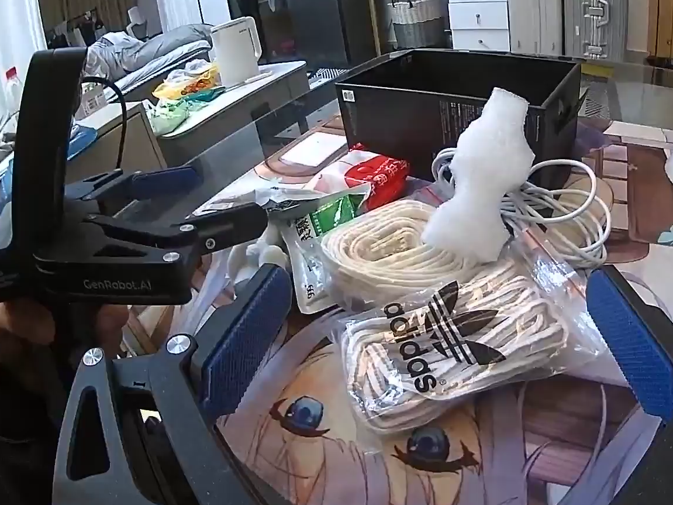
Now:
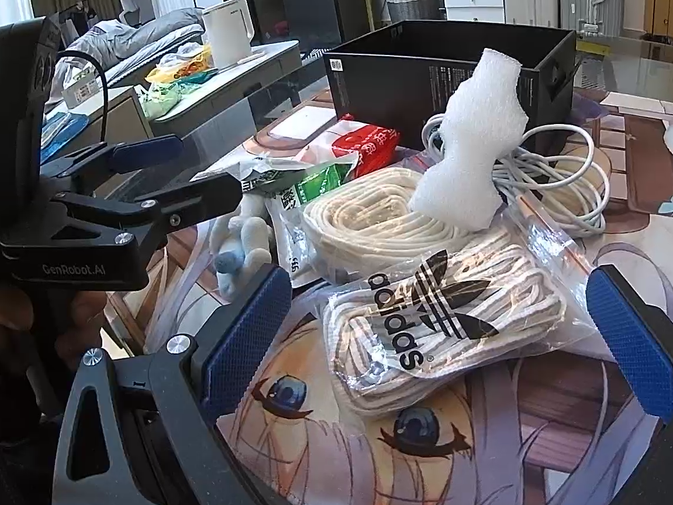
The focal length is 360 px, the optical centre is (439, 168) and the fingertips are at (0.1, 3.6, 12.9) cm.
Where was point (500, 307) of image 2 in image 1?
[507, 335]
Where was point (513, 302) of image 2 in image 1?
[519, 330]
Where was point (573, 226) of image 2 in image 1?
[576, 258]
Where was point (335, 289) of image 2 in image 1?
[353, 317]
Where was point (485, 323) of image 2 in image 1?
[493, 350]
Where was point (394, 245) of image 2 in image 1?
[408, 276]
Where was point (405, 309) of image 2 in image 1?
[419, 336]
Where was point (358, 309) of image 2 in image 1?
[374, 336]
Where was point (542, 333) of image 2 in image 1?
[545, 359]
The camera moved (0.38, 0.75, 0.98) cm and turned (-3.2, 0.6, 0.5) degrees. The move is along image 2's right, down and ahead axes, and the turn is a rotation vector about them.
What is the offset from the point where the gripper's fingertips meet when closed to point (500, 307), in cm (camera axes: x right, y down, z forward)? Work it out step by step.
Same point in image 1: (507, 335)
Lens distortion: too large to triangulate
Depth ≈ 12.8 cm
Right of the camera ≈ 2.3 cm
Down from the camera ≈ 5.3 cm
From the fingertips = (right, down, depth) − fingertips = (2.3, 5.3, 12.8) − (0.1, 3.6, 12.9) = (2.2, 1.7, -0.1) cm
Between the fingers? maybe
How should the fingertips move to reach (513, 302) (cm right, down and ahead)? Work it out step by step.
Same point in image 1: (519, 330)
Lens distortion: too large to triangulate
Depth ≈ 12.9 cm
Right of the camera ≈ 2.8 cm
Down from the camera ≈ 5.1 cm
From the fingertips = (right, down, depth) − fingertips = (2.8, 5.1, 12.9) − (0.1, 3.6, 12.9) = (2.7, 1.5, 0.0) cm
Between the fingers? maybe
